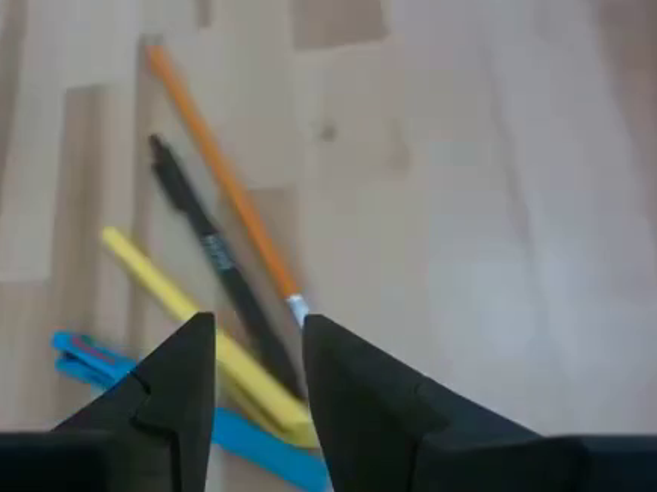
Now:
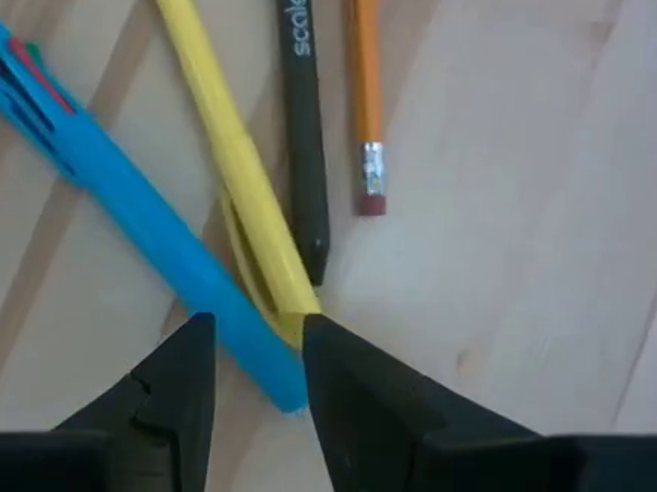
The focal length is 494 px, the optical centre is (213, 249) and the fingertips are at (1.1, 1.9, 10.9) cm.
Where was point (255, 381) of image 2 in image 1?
[278, 476]
